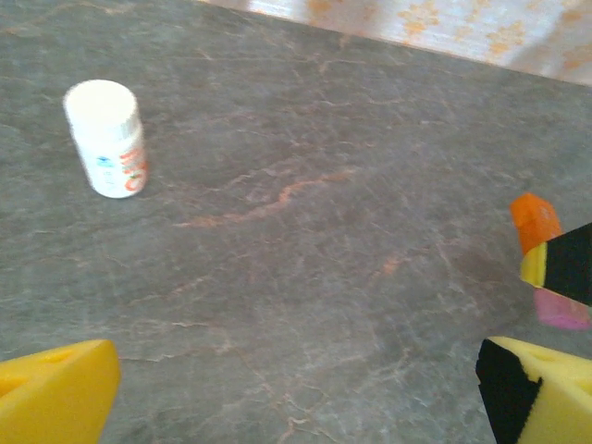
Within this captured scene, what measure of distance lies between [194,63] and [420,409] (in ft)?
1.27

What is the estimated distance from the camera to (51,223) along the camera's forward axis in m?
0.27

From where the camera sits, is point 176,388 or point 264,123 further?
point 264,123

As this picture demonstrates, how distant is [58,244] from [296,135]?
0.761ft

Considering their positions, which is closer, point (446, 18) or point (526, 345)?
point (526, 345)

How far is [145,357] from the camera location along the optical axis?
0.24 metres

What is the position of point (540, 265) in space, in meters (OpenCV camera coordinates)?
(0.191, 0.032, 0.277)

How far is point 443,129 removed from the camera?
443mm

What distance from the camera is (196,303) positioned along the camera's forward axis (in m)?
0.26

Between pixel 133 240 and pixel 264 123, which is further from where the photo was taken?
pixel 264 123

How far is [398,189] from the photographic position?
37.3 cm

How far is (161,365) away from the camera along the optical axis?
239mm

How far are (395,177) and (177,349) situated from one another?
266mm

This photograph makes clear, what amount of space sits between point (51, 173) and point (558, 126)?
626 millimetres

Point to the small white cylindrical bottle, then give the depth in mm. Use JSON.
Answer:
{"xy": [108, 139], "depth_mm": 232}

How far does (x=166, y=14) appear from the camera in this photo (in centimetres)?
41.6

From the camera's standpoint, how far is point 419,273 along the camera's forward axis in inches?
12.91

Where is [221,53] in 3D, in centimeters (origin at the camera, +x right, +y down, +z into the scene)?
(-7.9, -19.1, 40.7)
